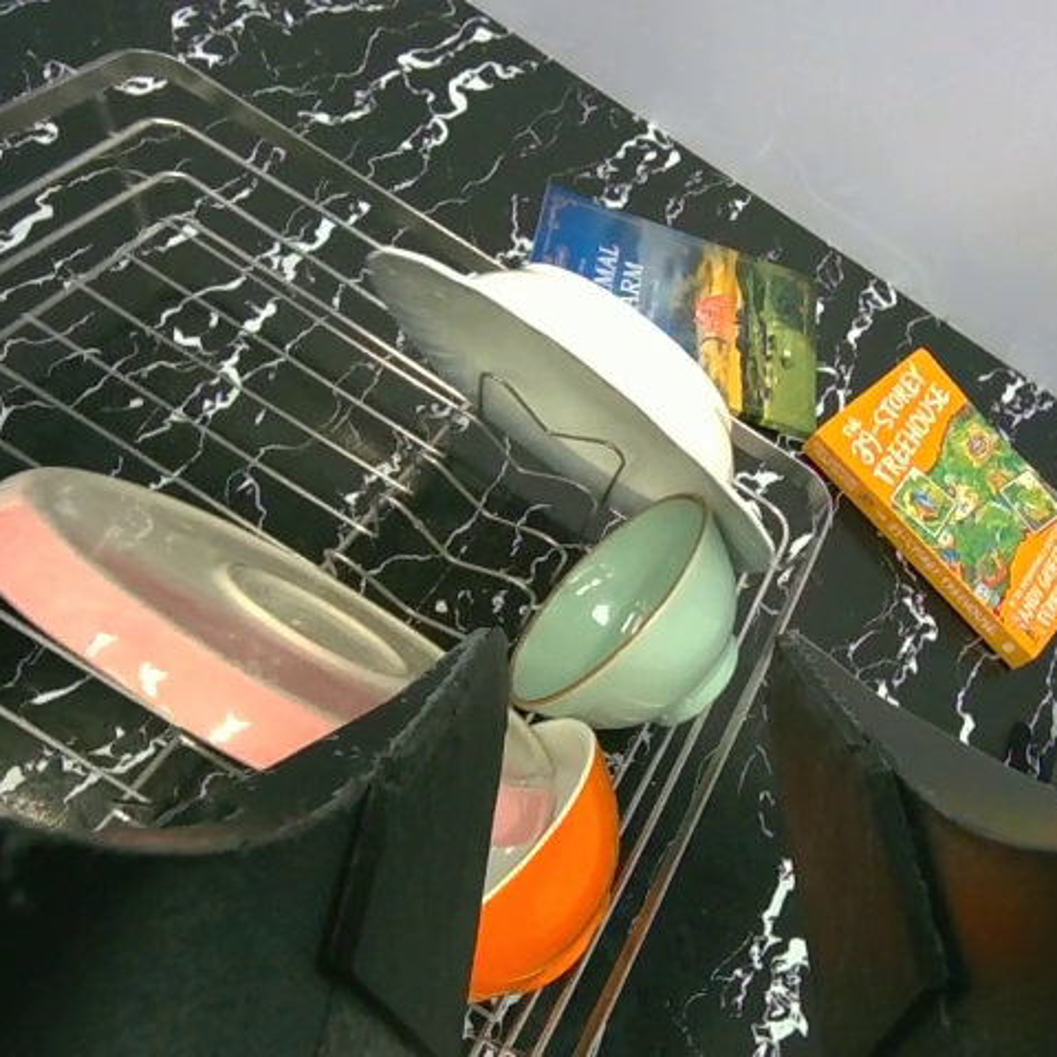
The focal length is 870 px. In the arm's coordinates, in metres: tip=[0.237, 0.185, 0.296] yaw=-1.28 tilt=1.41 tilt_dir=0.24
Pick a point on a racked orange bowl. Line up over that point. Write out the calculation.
Racked orange bowl: pixel (556, 884)
Spot straight below the gripper: (448, 894)
Gap right in the image ≈ 0.018 m
Gap up in the image ≈ -0.016 m
Image right, in the arm's axes = (cos(yaw), sin(yaw)) = (cos(-1.28), sin(-1.28)) = (0.287, -0.958)
Image up, in the arm's axes = (-sin(yaw), cos(yaw)) = (0.958, 0.287)
Move = gap right × image right + gap up × image up = 0.018 × (0.287, -0.958) + (-0.016) × (0.958, 0.287) = (-0.010, -0.022) m
New position = tip + move = (0.237, 0.185) + (-0.010, -0.022) = (0.227, 0.163) m
Length of the move = √((-0.010)² + (-0.022)²) = 0.024 m
Lined up already (within 0.02 m)? 0.024 ≥ 0.02, so no
